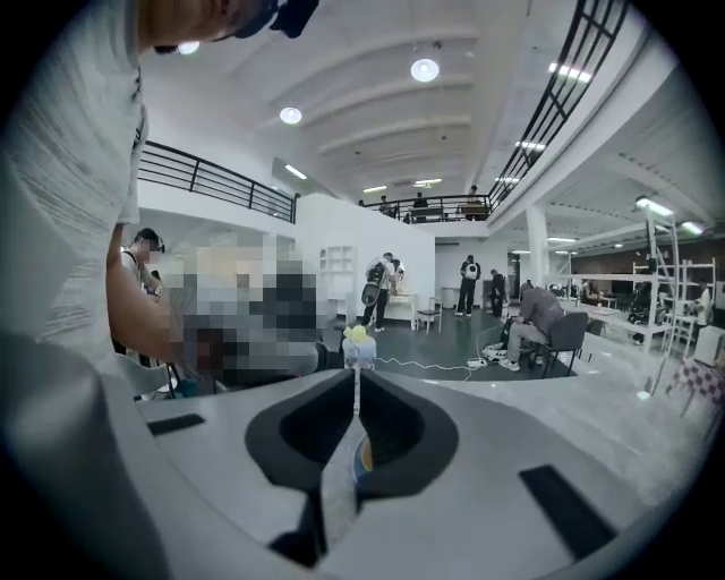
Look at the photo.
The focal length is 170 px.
Check if the spot at (471,165) is closer to camera than the spot at (292,188). Answer yes or no.
Yes
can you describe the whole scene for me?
it's a fisheye view of a big white room with a high ceiling, hanging lights and an upper level with black railings. several people are standing or sitting around the room, and someone in a white top is very close on the left. the gripper is in front over a pale surface, and part of the picture is pixelated.
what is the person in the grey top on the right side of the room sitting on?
a dark chair
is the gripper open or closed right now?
its fingers look closed, or nearly so, with their tips together in the middle.
Which is farther out, the spot at (421,250) or the spot at (495,261)?
The spot at (495,261), it's more distant.
Depth check: is the spot at (300,222) in front of the spot seen at (359,346) from the camera's point of view? Answer yes or no.
No
